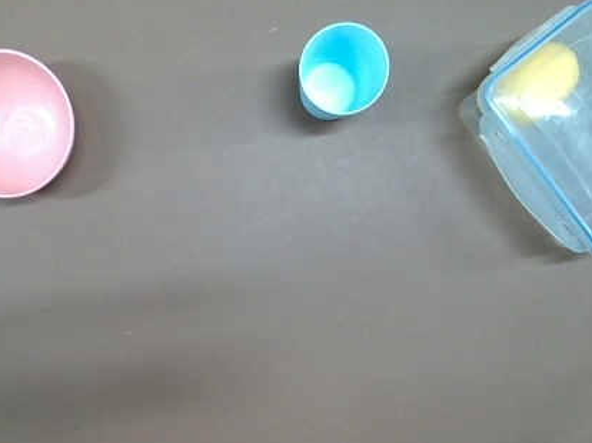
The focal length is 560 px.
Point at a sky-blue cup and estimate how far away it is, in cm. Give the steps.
Location: (343, 70)
Edges: (344, 23), (344, 116)
Size in the image = 116 - 23 = 93 px
Physical size ≈ 9.0 cm
Depth = focal length × physical size / size in the image = 560 × 9.0 / 93 = 54.2 cm
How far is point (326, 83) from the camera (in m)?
0.542
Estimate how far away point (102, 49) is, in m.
0.548
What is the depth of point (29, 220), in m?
0.574
